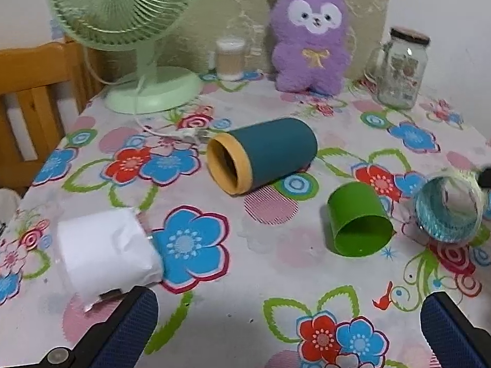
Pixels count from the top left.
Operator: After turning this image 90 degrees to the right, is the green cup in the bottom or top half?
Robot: bottom
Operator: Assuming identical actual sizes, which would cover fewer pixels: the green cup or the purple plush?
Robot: the purple plush
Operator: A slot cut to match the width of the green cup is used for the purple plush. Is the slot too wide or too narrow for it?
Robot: too narrow
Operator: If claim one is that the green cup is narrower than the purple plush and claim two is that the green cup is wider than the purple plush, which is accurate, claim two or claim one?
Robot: claim one
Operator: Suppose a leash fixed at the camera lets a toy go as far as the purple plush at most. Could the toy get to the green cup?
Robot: yes
